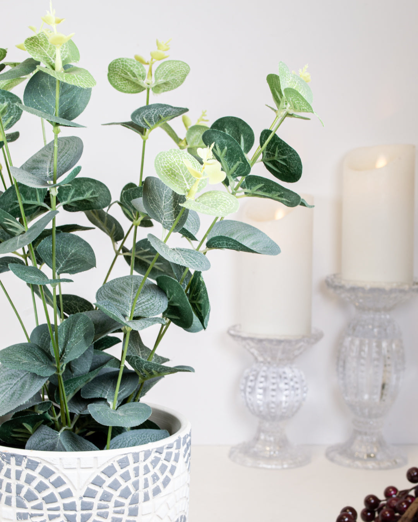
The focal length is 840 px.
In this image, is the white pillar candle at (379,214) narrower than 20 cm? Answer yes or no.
yes
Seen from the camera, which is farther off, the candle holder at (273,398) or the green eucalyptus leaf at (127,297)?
the candle holder
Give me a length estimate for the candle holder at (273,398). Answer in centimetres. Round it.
15 cm
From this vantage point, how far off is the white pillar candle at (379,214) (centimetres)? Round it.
95 cm
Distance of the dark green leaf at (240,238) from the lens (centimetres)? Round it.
57 cm
